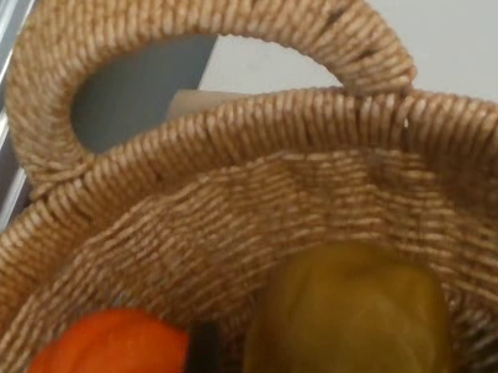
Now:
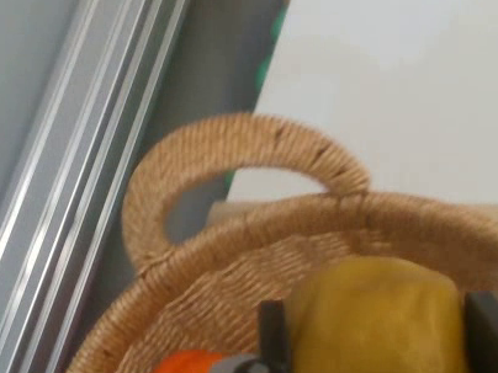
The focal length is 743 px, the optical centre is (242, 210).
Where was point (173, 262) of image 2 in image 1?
[91, 181]
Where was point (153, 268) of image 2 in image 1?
[59, 188]
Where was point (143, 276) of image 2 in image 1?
[44, 198]
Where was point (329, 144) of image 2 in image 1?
[352, 2]
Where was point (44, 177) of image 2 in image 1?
out of view
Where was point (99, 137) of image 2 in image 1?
out of view
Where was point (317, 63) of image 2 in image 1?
out of view
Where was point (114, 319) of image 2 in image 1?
out of view
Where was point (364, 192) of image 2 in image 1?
[403, 91]
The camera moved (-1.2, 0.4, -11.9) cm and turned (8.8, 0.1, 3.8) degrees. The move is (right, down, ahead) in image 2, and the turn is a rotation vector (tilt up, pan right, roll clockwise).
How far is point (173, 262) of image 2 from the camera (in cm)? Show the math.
In image 1: (91, 181)
Lens distortion: small
Without the rotation = (91, 181) rotated by (-8.8, -0.1, -3.8) degrees = (91, 306)
Shift in x = 91 − 173 = -82 px
Pixels from centre = 91 − 242 = -151 px
Depth = (focal length × move right − pixels from centre × move ahead) / shift = (743 × (-1.2) − (-151) × (-11.9)) / (-82) = (-891.6 − 1796.9) / (-82) = -2688.5 / (-82) = 32.8 cm
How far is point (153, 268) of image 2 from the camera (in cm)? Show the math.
In image 1: (59, 188)
Lens distortion: small
Without the rotation = (59, 188) rotated by (-8.8, -0.1, -3.8) degrees = (59, 315)
Shift in x = 59 − 153 = -94 px
Pixels from centre = 59 − 242 = -183 px
Depth = (focal length × move right − pixels from centre × move ahead) / shift = (743 × (-1.2) − (-183) × (-11.9)) / (-94) = (-891.6 − 2177.7) / (-94) = -3069.3 / (-94) = 32.7 cm
